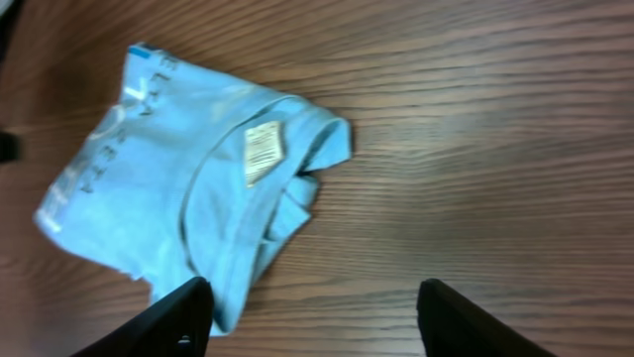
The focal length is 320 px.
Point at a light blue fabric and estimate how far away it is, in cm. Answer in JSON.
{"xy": [151, 208], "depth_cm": 23.6}
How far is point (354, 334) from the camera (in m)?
0.242
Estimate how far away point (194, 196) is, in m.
0.226
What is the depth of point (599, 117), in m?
0.177
